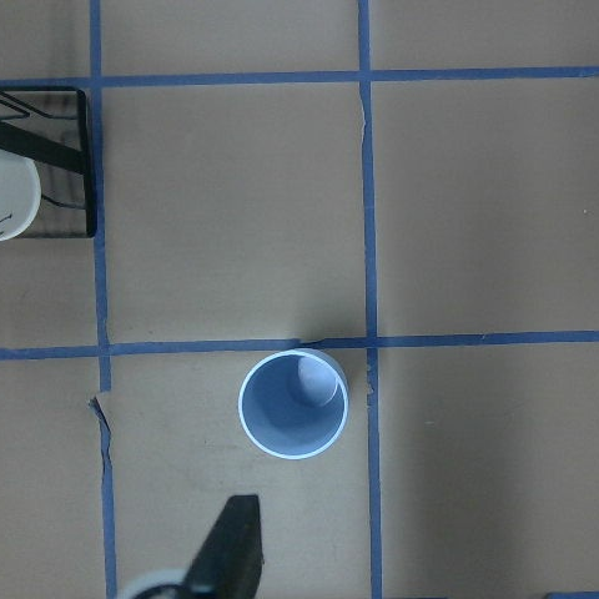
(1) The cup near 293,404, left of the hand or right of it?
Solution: left
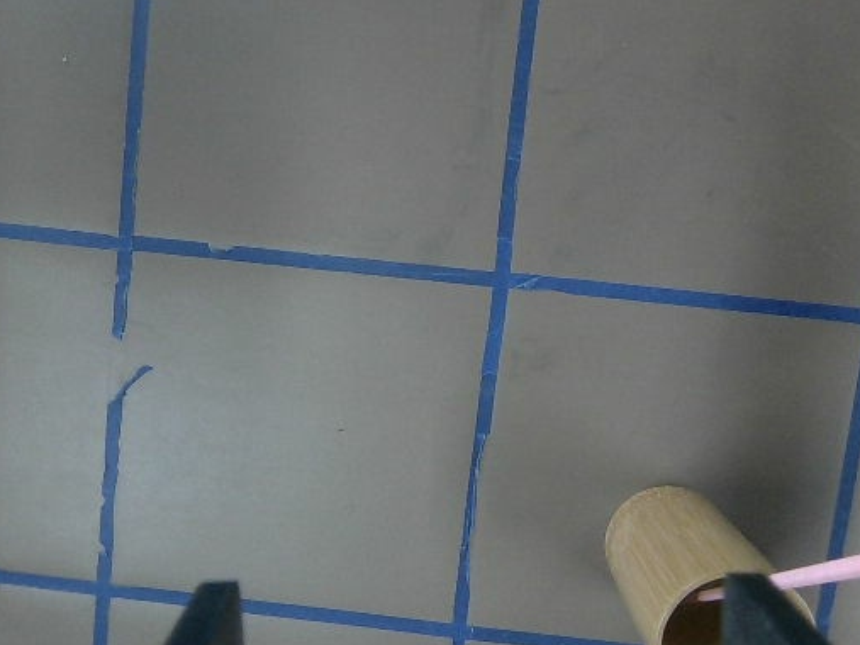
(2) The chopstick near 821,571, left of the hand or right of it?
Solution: right
